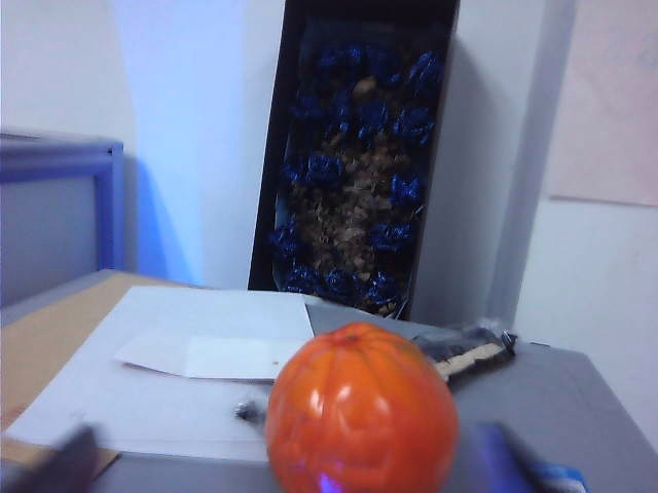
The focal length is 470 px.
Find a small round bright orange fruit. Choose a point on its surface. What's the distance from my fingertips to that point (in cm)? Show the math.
Where the fingertips would meet: pixel (291, 426), depth ≈ 9.6 cm
Small round bright orange fruit: pixel (362, 416), depth ≈ 16.4 cm
Forward = object depth - fingertip depth = 16.4 - 9.6 = 6.8 cm
Right of the fingertips ≈ 1.9 cm
Down from the fingertips ≈ 2.3 cm
Straight-line distance = √(forward² + right² + down²) = √(6.8² + 1.9² + 2.3²) = 7.4 cm
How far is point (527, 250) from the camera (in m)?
0.50
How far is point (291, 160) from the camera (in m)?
0.62
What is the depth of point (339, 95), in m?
0.62
